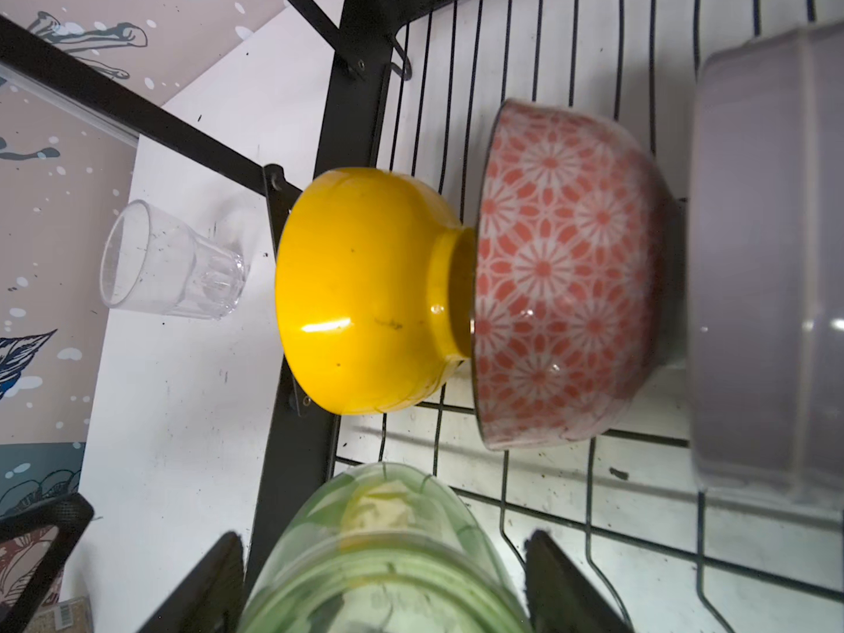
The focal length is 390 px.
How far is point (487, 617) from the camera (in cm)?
7.3
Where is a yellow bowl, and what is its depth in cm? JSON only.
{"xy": [377, 251], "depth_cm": 14.2}
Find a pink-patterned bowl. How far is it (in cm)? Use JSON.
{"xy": [579, 207], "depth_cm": 9.4}
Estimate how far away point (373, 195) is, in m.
0.151
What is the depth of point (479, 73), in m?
0.242
